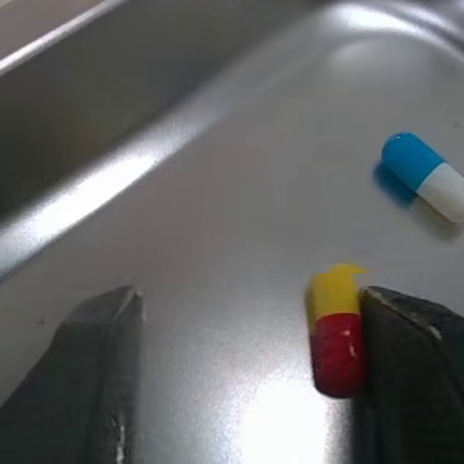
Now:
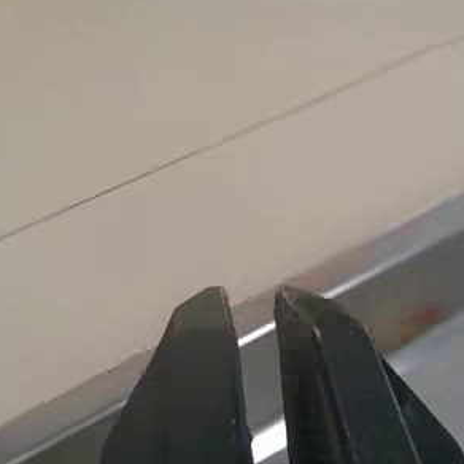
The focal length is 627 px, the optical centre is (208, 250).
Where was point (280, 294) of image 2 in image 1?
on the gripper
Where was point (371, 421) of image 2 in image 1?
on the gripper
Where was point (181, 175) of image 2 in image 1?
out of view
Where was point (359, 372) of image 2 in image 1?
on the gripper
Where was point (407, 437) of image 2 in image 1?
on the gripper
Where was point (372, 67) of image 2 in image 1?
out of view
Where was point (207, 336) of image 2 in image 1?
on the gripper
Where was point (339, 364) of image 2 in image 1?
on the gripper
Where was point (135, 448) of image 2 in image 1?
on the gripper
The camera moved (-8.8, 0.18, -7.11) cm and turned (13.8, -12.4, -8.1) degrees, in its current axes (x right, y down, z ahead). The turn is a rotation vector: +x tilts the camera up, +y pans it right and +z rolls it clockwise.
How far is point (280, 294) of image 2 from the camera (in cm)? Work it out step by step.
Match in image 1: it moves with the camera, so can't triangulate
Depth: about 9.6 cm
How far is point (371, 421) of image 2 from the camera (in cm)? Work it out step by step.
Match in image 1: it moves with the camera, so can't triangulate
Depth: about 6.5 cm
